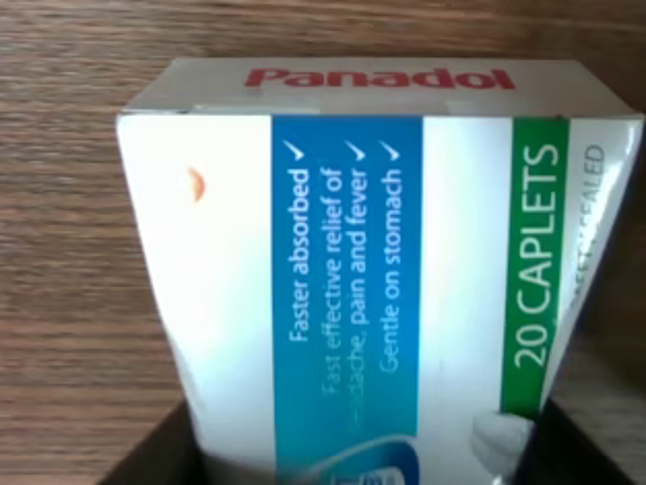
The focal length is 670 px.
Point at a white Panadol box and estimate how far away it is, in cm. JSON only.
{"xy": [376, 197], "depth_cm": 6.3}
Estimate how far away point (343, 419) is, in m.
0.070
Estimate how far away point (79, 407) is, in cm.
10.9
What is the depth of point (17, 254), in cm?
9.9
